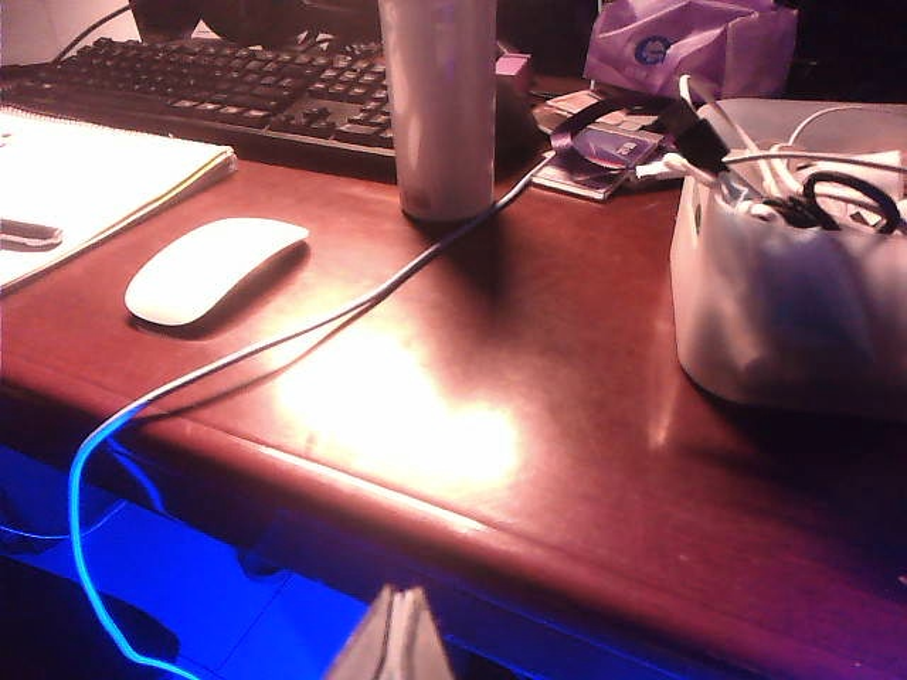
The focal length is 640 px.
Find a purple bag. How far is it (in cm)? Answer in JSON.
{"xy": [731, 43], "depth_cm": 47.2}
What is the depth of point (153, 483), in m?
0.290
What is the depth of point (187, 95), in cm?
57.4
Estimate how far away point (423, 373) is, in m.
0.304
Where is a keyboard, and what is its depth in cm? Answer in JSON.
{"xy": [301, 105], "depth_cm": 54.2}
